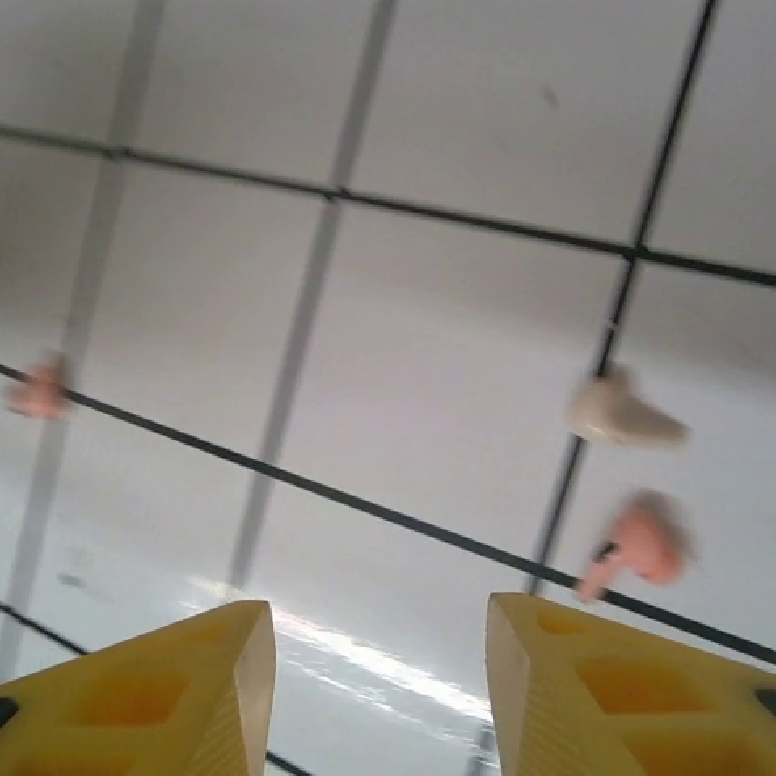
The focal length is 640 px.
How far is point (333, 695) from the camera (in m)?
0.22
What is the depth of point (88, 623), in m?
0.26
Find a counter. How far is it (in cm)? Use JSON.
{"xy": [495, 130], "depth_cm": 20.2}
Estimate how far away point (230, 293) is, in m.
0.24
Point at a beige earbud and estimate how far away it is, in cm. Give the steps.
Position in the image: (623, 413)
Edges: (581, 386), (648, 445)
Apparent size = sqrt((648 - 581)**2 + (445 - 386)**2) = 89 px
Real size ~ 2.5 cm
Depth = focal length * real size / apparent size = 640 * 2.5 / 89 = 18.0 cm
